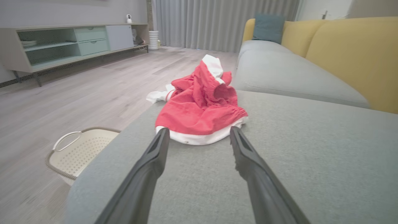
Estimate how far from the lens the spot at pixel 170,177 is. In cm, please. 22.3 cm
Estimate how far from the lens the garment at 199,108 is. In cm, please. 33.8 cm
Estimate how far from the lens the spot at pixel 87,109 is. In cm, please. 108.7 cm
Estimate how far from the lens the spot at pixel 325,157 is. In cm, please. 24.8 cm
